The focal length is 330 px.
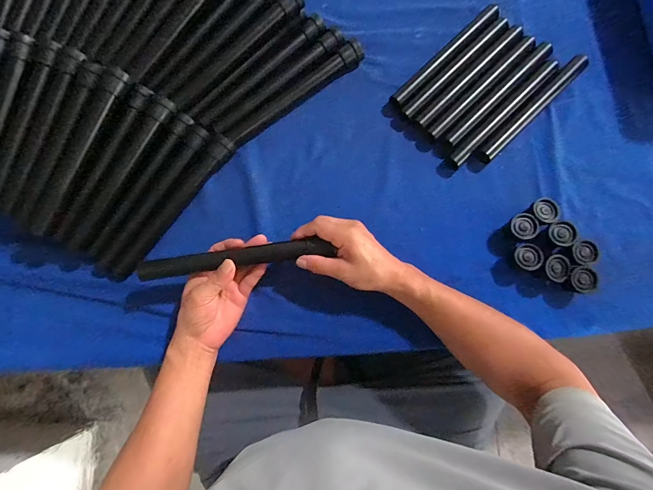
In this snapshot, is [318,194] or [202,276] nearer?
[202,276]

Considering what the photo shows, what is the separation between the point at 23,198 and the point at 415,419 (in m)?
0.639

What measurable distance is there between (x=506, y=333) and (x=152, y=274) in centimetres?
44.7

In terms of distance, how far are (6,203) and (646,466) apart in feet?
2.435

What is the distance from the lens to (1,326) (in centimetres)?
46.9

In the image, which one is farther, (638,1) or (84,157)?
(638,1)

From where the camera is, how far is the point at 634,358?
3.485 feet

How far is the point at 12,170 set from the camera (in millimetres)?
448

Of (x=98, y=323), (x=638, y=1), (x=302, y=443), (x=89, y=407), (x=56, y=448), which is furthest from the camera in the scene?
(x=89, y=407)

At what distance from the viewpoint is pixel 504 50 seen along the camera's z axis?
0.480m

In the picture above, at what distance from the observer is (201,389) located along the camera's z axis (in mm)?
408

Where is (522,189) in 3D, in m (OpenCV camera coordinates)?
(0.280, -0.080, 0.470)

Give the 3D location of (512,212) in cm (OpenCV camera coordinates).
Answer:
(25.7, -4.4, 45.4)

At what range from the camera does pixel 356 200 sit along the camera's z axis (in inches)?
19.66

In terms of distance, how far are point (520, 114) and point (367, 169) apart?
9.00 inches

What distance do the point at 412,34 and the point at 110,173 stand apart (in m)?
0.504

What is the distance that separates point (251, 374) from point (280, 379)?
49mm

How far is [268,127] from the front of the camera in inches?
20.04

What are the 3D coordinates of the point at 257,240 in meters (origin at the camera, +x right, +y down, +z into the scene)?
(-0.091, -0.005, 0.430)

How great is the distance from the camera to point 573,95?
1.612 ft

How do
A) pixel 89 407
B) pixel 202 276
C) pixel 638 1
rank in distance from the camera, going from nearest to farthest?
pixel 202 276 < pixel 638 1 < pixel 89 407

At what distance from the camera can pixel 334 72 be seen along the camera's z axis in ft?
1.668

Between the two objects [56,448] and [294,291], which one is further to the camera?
[56,448]
